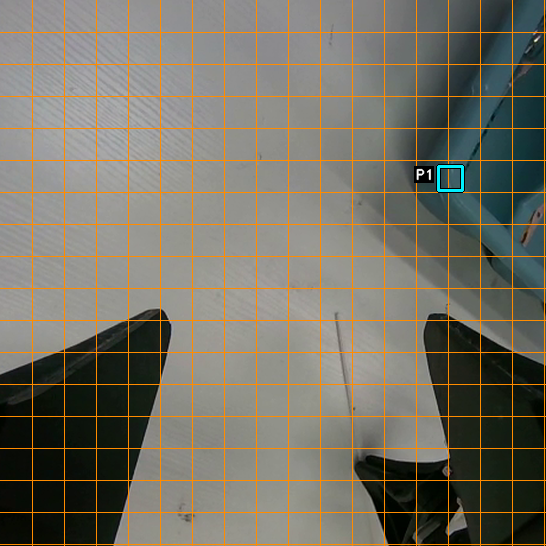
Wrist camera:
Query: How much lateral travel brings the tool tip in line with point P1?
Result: 3.8 inches to the right
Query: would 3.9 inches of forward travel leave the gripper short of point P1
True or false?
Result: true
